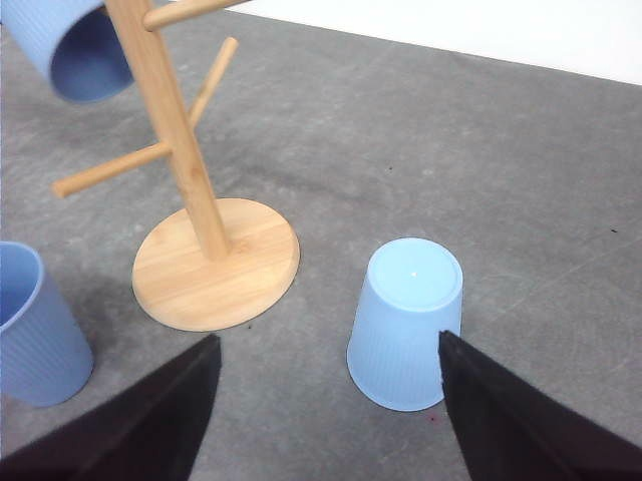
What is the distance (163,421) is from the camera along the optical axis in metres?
0.088

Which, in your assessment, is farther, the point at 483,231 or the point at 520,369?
the point at 483,231

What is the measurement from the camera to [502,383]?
9.5cm

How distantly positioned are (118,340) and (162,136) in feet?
0.576

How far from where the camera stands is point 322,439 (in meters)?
0.314

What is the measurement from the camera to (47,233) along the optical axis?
455mm

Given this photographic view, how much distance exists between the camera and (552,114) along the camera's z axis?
0.561 m

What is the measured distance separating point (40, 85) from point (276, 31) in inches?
14.18

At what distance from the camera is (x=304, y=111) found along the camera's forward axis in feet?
1.922

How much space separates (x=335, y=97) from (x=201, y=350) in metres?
0.540

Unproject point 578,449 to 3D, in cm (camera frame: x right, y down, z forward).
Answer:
(3.9, 3.3, 7.1)

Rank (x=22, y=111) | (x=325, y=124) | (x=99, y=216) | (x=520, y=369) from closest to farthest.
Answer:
(x=520, y=369), (x=99, y=216), (x=325, y=124), (x=22, y=111)

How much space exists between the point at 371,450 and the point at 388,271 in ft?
0.427

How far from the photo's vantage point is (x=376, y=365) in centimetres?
30.1

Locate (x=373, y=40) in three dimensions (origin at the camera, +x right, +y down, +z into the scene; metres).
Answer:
(0.069, -0.310, 0.711)

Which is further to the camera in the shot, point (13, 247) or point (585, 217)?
point (585, 217)

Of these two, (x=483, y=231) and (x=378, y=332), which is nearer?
(x=378, y=332)

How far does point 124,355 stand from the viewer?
0.363m

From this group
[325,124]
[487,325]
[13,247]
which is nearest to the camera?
[13,247]

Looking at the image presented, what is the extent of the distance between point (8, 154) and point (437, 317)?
54.8 centimetres

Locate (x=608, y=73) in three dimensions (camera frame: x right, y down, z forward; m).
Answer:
(0.375, -0.223, 0.612)

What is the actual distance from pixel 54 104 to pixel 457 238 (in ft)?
1.831

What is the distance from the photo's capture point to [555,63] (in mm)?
634
